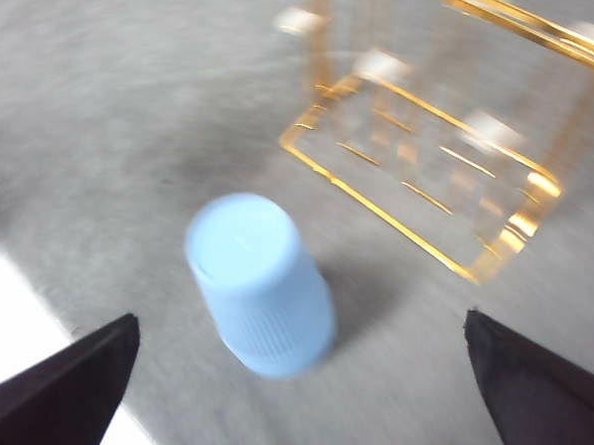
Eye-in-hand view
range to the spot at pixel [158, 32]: 22.7 in
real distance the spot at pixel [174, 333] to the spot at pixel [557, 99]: 16.3 in
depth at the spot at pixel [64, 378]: 3.6 in
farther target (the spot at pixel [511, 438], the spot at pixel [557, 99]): The spot at pixel [557, 99]
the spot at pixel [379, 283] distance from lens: 14.6 in
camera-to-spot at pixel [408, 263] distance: 14.8 in
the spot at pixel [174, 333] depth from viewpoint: 14.7 in
